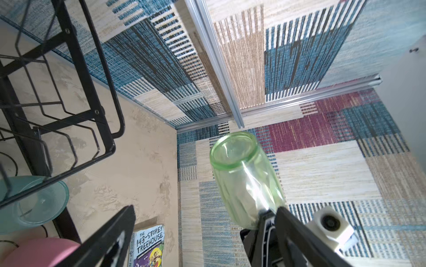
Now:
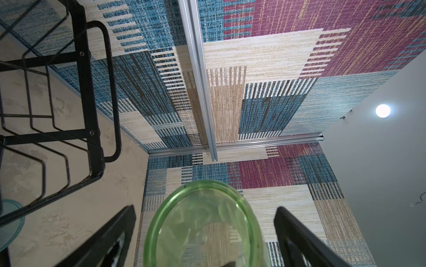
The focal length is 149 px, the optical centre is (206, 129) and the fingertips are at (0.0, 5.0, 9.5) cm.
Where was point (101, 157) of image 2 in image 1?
[109, 134]
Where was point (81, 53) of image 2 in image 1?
[66, 31]
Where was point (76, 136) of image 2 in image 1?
[86, 118]
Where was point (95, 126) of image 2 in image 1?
[98, 105]
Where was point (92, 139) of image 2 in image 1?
[99, 118]
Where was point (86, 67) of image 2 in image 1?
[74, 46]
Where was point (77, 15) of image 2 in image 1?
out of view
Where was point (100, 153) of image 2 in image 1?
[107, 130]
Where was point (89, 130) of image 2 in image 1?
[94, 110]
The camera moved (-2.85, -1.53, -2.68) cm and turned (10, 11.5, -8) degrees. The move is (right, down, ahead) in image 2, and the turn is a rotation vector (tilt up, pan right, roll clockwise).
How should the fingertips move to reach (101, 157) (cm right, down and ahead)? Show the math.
In image 1: (109, 134)
Lens distortion: small
With the camera's turn undone = (109, 134) rotated by (-10, -11.5, 8) degrees = (56, 145)
Parallax in x = 56 − 101 = -45 px
Pixels from centre = 56 − 206 = -150 px
Depth = (focal length × move right − pixels from centre × move ahead) / parallax = (149 × (-2.85) − (-150) × (-2.68)) / (-45) = (-424.65 − 402) / (-45) = -826.65 / (-45) = 18.4 cm
Right of the camera ≈ -12.9 cm
Down from the camera ≈ 3.2 cm
From the fingertips = (right, down, depth) − fingertips = (-12.9, 3.2, 18.4) − (0.0, 5.0, 9.5) = (-12.9, -1.8, 8.9) cm
Between the fingers? no
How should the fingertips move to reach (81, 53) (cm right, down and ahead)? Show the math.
In image 1: (66, 31)
Lens distortion: small
With the camera's turn undone = (66, 31) rotated by (-10, -11.5, 8) degrees = (36, 26)
Parallax in x = 36 − 81 = -45 px
Pixels from centre = 36 − 206 = -170 px
Depth = (focal length × move right − pixels from centre × move ahead) / parallax = (149 × (-2.85) − (-170) × (-2.68)) / (-45) = (-424.65 − 455.6) / (-45) = -880.25 / (-45) = 19.6 cm
Right of the camera ≈ -16.4 cm
Down from the camera ≈ -9.3 cm
From the fingertips = (right, down, depth) − fingertips = (-16.4, -9.3, 19.6) − (0.0, 5.0, 9.5) = (-16.4, -14.3, 10.1) cm
Between the fingers? no
